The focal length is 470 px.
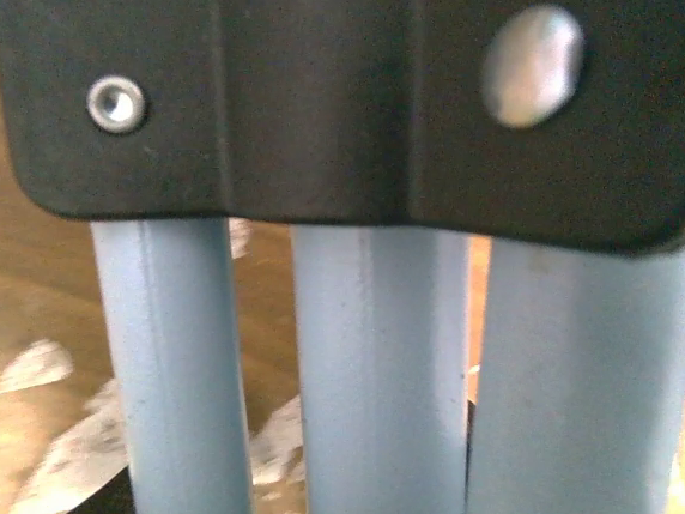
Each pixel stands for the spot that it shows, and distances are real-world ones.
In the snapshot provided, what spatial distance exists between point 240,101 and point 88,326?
0.198 feet

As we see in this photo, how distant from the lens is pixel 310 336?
6.0 centimetres

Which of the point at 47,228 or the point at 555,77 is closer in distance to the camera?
the point at 555,77

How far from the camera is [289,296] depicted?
101 mm

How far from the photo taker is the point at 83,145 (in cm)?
5.3

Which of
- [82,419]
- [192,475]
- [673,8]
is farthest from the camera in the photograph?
[82,419]

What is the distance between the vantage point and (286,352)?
0.103m

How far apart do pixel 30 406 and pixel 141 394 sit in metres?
0.041

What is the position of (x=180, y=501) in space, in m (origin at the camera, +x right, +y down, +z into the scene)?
(-0.023, 0.034, 0.064)

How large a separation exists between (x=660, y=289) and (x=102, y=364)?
91mm

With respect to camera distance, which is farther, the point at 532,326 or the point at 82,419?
the point at 82,419

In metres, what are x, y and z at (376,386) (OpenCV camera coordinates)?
(0.004, 0.016, 0.057)

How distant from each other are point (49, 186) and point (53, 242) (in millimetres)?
35

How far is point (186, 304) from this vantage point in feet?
0.198

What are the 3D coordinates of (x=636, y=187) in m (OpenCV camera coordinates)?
(0.026, -0.006, 0.042)

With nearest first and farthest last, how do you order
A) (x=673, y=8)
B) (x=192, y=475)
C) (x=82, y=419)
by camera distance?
(x=673, y=8)
(x=192, y=475)
(x=82, y=419)

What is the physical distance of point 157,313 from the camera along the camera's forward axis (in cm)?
5.9

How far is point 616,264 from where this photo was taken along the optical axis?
46mm

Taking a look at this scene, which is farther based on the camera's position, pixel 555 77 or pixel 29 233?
pixel 29 233

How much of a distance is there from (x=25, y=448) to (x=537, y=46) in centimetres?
10.5

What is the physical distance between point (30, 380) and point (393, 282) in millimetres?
74

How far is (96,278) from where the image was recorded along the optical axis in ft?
0.286

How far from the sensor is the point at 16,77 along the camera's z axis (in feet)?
0.168
